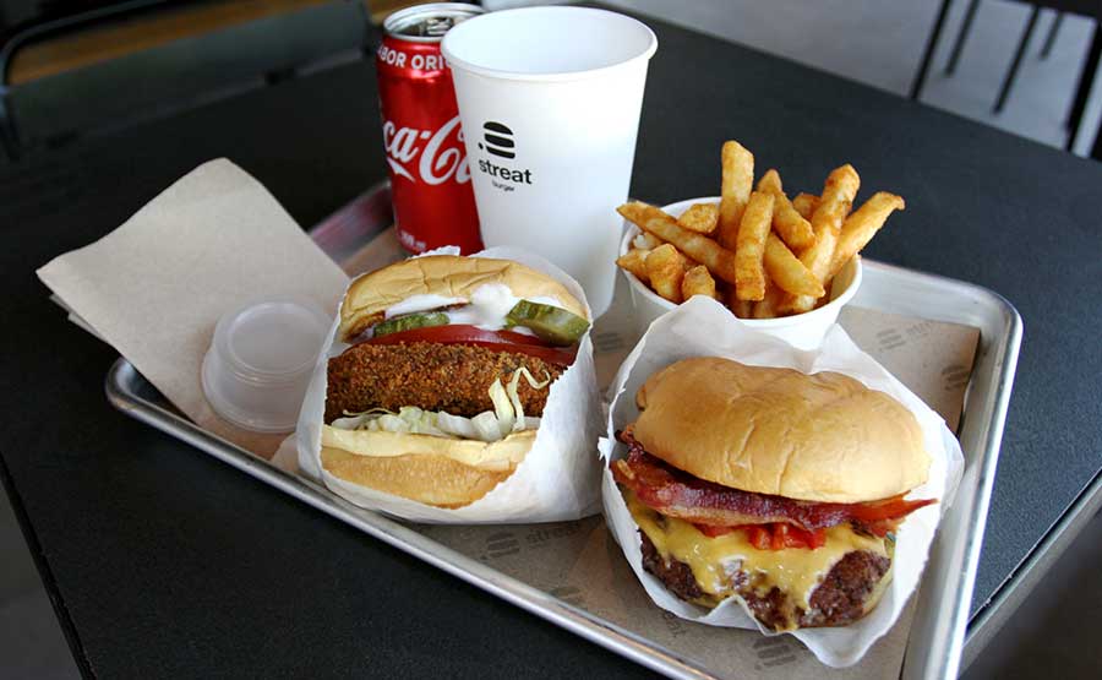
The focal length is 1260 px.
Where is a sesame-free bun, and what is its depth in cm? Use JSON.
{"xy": [781, 431], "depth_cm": 43.4}
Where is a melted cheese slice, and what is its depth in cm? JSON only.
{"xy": [748, 556], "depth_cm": 43.6}
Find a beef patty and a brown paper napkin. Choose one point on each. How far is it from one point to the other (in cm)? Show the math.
Beef patty: pixel (776, 603), depth ≈ 43.3 cm
Brown paper napkin: pixel (192, 279), depth ≈ 58.1 cm
Difference across the image ≈ 27.1 cm
Depth difference = 58.1 - 43.3 = 14.8 cm
Straight-line distance = √(difference across the image² + depth difference²) = √(27.1² + 14.8²) = 30.9 cm
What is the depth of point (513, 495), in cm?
45.6
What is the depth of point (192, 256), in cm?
58.8
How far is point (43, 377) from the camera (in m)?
0.557
